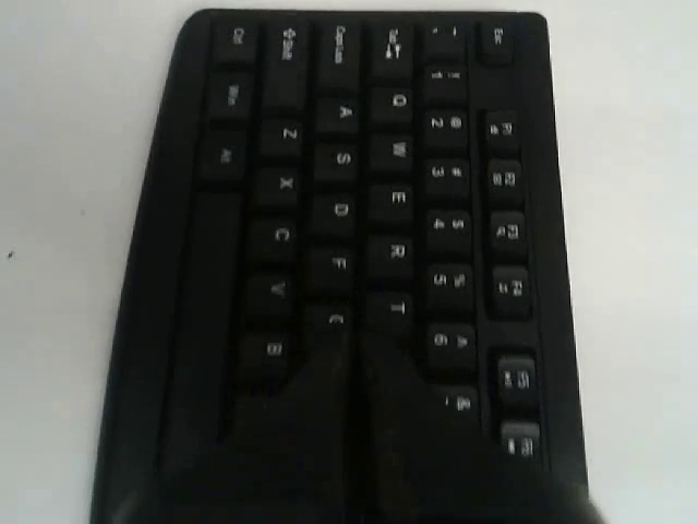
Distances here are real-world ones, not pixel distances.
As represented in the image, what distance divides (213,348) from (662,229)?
162 mm

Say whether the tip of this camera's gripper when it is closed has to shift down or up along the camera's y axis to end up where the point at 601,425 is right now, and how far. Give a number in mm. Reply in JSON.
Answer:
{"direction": "down", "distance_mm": 26}

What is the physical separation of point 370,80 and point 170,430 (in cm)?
13.2

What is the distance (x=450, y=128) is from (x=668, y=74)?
0.10 m

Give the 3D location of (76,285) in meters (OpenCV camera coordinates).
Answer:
(-0.095, 0.016, 0.190)

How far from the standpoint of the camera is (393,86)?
0.19 m

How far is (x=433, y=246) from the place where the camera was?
17.2 cm

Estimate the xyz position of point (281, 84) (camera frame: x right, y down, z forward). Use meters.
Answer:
(-0.024, -0.055, 0.191)

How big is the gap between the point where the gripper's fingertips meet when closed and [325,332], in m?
0.05

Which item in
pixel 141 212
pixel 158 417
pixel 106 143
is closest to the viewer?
pixel 158 417

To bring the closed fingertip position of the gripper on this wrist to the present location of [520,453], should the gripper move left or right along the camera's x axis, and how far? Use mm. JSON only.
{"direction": "right", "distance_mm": 47}

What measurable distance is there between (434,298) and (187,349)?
78 millimetres

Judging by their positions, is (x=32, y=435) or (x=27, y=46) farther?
(x=27, y=46)

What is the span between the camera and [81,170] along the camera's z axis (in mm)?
203

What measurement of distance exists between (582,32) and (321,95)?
112 millimetres

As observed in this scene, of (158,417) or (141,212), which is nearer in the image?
(158,417)

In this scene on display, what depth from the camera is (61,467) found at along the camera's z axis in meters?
0.17

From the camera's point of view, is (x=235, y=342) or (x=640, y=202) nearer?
(x=235, y=342)

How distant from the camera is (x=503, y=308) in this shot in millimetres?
166

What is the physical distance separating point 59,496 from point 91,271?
0.238ft

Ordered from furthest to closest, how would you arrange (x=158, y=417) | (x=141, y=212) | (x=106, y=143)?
(x=106, y=143), (x=141, y=212), (x=158, y=417)

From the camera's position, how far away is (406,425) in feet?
0.24

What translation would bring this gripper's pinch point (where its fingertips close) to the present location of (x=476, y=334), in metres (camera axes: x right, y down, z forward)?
(0.038, -0.004, 0.046)

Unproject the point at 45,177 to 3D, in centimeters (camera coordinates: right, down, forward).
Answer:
(-11.3, -2.3, 20.2)

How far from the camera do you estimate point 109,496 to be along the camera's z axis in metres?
0.16

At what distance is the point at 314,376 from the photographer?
90 millimetres

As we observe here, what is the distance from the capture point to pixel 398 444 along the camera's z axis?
6.8 cm
